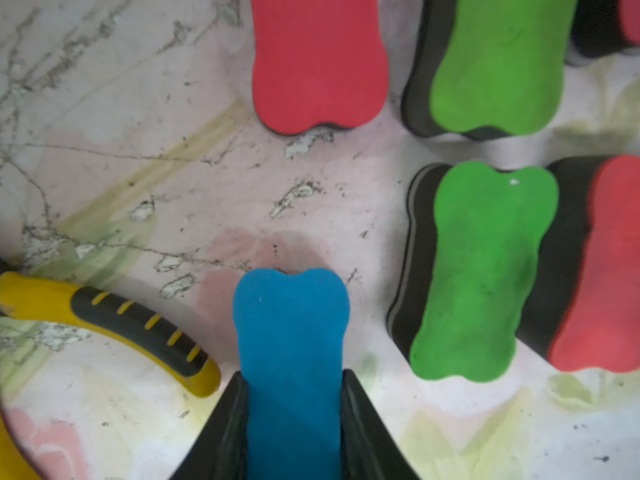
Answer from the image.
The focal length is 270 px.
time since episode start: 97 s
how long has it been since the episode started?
it's been 97 s since the episode started.
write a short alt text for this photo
a gripper's black fingers sit around a blue wavy-edged block, with other colorful blocks and a yellow and black handle on a worn floral surface.
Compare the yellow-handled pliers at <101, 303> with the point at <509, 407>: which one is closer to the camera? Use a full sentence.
From the camera's viewpoint, the closer of the yellow-handled pliers at <101, 303> and the point at <509, 407> is the yellow-handled pliers at <101, 303>.
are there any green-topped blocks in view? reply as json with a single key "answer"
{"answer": "yes"}
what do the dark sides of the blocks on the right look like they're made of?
felt or foam
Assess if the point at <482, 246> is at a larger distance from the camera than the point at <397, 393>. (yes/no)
no
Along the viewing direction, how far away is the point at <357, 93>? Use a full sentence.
From where the picture was taken, the point at <357, 93> is about 7.4 cm away.
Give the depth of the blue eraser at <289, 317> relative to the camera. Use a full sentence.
Along the camera's viewing axis, the blue eraser at <289, 317> is 8.5 cm out.
